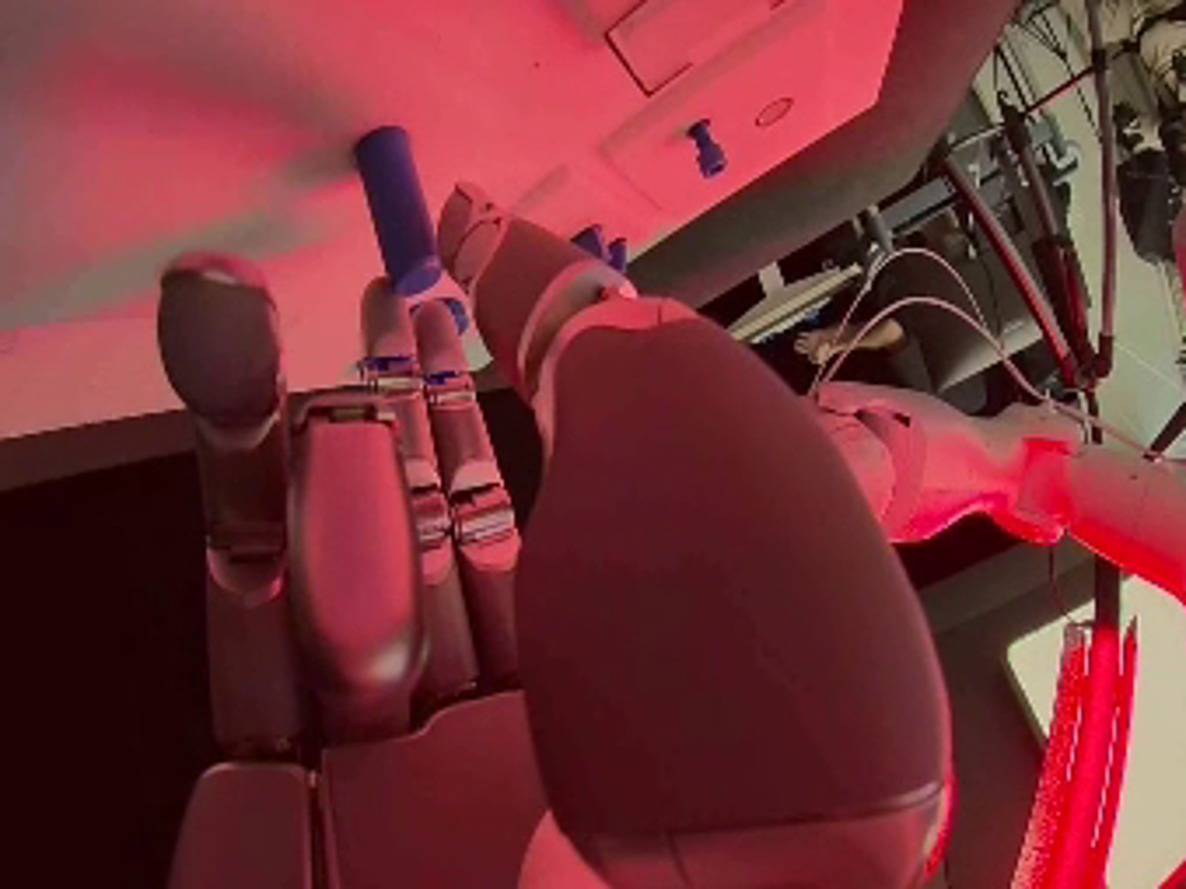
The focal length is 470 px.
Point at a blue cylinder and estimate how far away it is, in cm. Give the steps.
Pixel: (383, 159)
Opposite edges: (377, 131), (420, 290)
Apparent size = √((420 − 377)² + (290 − 131)²) = 165 px
True size ≈ 4.1 cm
Depth = focal length × true size ÷ apparent size = 470 × 4.1 ÷ 165 = 11.7 cm
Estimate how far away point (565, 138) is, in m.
0.179
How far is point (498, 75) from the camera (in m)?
0.133
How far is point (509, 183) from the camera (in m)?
0.192
